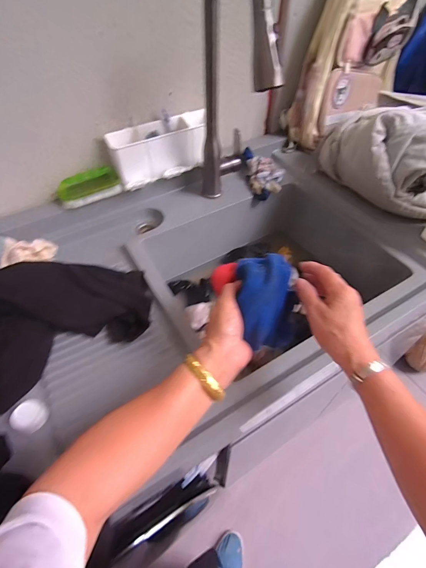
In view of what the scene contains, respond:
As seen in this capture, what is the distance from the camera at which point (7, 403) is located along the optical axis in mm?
457

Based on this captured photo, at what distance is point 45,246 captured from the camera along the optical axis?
665 mm

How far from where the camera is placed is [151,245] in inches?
27.86

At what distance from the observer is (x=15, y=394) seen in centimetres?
46.5

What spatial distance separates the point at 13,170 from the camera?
68.1 cm

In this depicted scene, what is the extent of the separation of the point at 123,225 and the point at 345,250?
0.630 metres

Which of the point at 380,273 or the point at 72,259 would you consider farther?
the point at 380,273

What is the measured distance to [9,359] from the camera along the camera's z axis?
0.466 m

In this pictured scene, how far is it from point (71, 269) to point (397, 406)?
0.573 metres

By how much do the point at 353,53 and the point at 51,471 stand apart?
103.4cm

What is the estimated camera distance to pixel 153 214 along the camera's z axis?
0.761 meters

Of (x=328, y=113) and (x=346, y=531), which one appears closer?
(x=328, y=113)

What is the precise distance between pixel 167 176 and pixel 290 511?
1226 millimetres

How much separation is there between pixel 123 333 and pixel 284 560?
1.081 metres

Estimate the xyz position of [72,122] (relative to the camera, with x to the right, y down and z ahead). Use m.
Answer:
(-0.317, -0.365, 0.686)

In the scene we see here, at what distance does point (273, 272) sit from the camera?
386mm

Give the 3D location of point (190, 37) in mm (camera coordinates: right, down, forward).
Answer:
(-49, -524, 648)

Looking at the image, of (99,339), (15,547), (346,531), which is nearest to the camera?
(15,547)

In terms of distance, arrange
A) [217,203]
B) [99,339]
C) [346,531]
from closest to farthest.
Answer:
[99,339], [217,203], [346,531]

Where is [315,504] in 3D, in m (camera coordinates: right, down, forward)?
(0.374, 0.807, 1.115)

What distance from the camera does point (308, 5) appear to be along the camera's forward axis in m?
0.701

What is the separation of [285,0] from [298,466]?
56.31 inches
